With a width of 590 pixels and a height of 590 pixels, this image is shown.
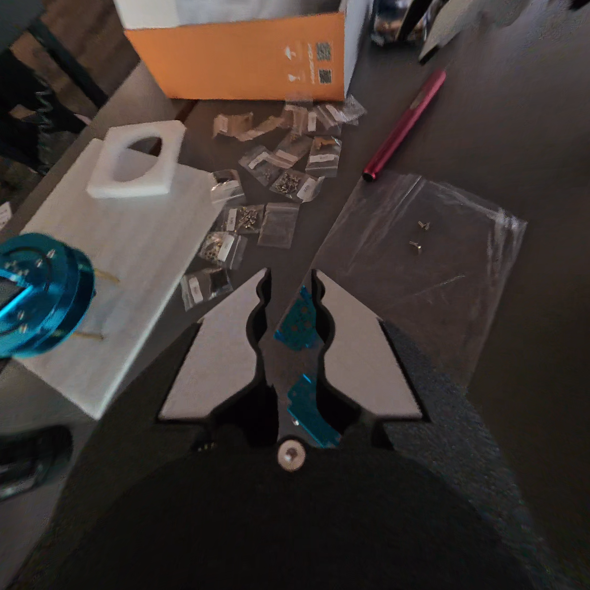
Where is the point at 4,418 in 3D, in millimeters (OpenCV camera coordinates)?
(-332, 141, 283)

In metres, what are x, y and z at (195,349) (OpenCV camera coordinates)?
(-0.033, 0.018, 0.082)

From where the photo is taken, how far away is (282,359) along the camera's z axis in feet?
0.81

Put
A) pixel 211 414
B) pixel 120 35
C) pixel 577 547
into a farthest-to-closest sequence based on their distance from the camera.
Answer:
pixel 120 35 > pixel 577 547 > pixel 211 414

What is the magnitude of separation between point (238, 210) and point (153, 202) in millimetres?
124

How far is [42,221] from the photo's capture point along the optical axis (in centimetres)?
36.1

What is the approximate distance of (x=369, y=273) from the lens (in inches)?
10.11

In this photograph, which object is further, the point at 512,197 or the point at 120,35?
the point at 120,35

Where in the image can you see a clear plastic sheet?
(415,255)

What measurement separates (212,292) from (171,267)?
0.219 ft

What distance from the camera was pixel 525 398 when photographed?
0.20 meters

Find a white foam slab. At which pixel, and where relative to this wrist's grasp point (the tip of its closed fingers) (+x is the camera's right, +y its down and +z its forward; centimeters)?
[127, 255], offset (-21.3, -3.6, 16.2)

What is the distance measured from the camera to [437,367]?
221 millimetres

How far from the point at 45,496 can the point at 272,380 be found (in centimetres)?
25.9

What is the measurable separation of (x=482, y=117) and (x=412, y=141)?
8.1 cm

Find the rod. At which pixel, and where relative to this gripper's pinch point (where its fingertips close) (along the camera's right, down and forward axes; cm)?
(405, 124), offset (12.6, -18.0, 12.9)

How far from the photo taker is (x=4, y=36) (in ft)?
2.26

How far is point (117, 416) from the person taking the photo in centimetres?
6.2

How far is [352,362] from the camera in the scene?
77 mm

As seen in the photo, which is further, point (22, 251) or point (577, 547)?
point (22, 251)
